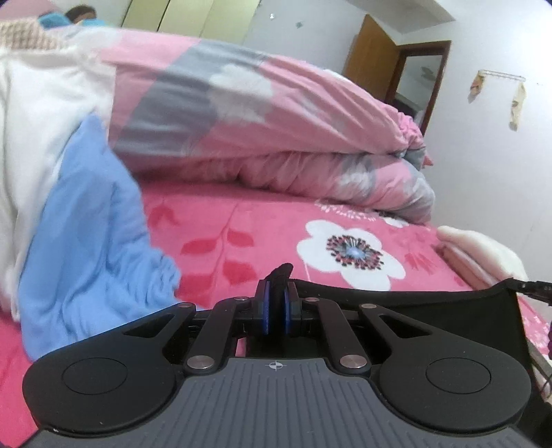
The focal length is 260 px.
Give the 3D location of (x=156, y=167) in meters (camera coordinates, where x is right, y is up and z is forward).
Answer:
(-0.223, 0.110, 0.434)

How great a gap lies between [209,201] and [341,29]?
260.6 centimetres

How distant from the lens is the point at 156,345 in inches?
2.54

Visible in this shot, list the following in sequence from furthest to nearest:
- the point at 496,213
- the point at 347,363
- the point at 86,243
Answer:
1. the point at 496,213
2. the point at 86,243
3. the point at 347,363

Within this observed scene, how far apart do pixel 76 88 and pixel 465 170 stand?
203.9 centimetres

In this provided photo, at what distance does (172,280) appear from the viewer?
234 mm

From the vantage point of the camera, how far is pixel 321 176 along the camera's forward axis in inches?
25.39

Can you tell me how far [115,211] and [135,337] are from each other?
8.71 inches

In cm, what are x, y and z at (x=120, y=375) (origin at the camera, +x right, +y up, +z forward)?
(-4.1, -3.9, 5.0)

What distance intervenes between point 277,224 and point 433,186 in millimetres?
1782

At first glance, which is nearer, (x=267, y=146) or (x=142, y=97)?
(x=142, y=97)

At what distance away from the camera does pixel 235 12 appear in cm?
149.9

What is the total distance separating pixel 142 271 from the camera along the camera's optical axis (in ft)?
0.711

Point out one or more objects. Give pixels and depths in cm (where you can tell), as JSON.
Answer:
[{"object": "pink flowered bed sheet", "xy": [241, 241], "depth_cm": 39.9}, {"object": "black garment", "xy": [431, 299]}, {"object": "rolled pink duvet", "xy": [276, 120], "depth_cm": 47.2}, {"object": "crumpled blue garment", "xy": [86, 248], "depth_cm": 18.8}]

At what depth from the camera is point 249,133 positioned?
18.37 inches

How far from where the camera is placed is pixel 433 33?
1.655 m

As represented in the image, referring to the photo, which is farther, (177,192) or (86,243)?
(177,192)

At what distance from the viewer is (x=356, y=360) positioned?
6.1cm
